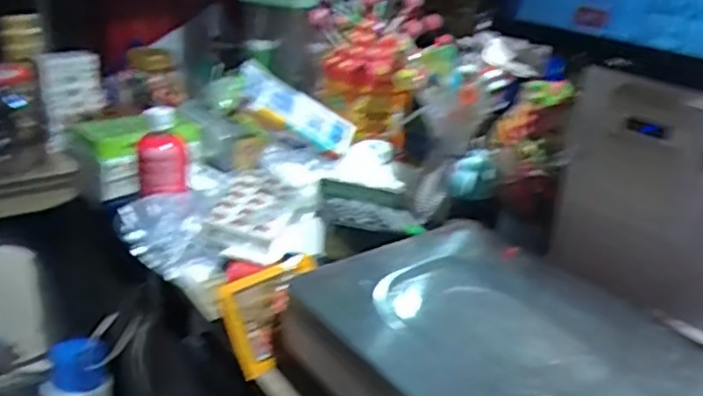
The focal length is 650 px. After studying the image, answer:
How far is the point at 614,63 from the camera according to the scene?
56.9 cm

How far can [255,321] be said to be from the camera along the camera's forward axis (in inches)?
24.95

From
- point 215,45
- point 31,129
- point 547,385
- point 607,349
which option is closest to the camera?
point 547,385

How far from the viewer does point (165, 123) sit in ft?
2.523

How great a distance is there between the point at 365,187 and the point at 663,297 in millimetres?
385

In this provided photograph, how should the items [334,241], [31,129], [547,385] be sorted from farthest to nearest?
1. [31,129]
2. [334,241]
3. [547,385]

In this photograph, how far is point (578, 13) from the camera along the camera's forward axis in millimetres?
596

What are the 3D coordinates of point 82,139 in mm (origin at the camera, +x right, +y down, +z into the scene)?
(-356, -77, 863)

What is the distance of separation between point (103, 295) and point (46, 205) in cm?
24.6

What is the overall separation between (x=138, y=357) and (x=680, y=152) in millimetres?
707

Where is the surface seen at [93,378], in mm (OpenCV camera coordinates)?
(-363, 255, 917)

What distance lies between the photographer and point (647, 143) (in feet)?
1.983

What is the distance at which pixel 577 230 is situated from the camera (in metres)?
0.695

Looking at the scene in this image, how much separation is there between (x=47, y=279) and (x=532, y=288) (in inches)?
30.52

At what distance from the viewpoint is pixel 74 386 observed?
919 mm

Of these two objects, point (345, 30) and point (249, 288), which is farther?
point (345, 30)

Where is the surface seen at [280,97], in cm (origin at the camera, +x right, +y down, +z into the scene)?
(-9.3, -13.0, 84.7)

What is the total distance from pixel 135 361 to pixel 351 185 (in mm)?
381

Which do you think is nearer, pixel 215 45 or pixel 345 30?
pixel 345 30

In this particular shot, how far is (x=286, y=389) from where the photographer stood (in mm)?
626

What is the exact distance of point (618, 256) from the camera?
655 millimetres

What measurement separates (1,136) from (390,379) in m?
0.822
